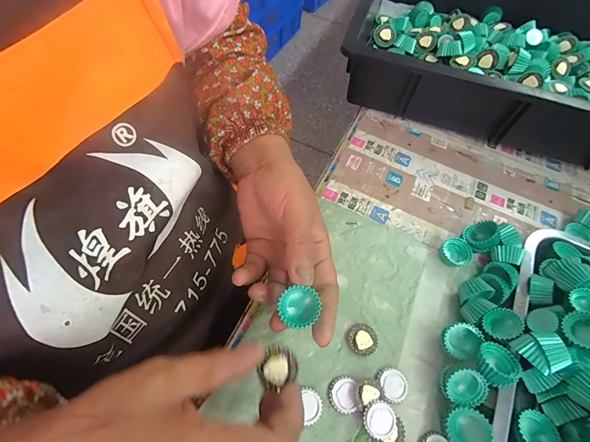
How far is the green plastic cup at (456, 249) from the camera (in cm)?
34.5
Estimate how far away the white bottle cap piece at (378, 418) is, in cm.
26.3
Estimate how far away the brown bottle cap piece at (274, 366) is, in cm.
21.5
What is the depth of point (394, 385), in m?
0.28
